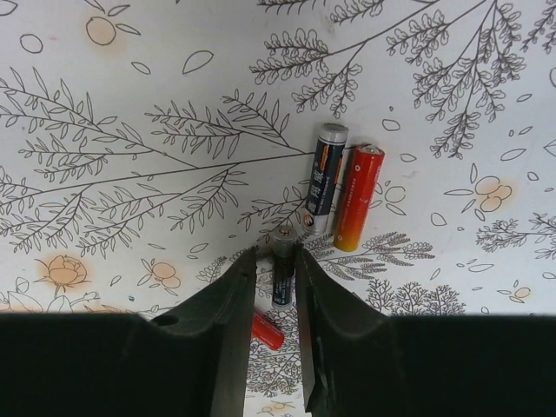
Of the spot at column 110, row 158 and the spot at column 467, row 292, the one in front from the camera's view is the spot at column 110, row 158.
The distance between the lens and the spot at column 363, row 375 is 49 mm.
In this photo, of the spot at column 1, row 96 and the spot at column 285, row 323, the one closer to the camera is the spot at column 1, row 96.
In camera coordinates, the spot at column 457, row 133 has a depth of 123 mm.
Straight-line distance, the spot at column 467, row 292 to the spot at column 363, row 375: 145 mm.
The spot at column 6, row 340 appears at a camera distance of 33 mm.
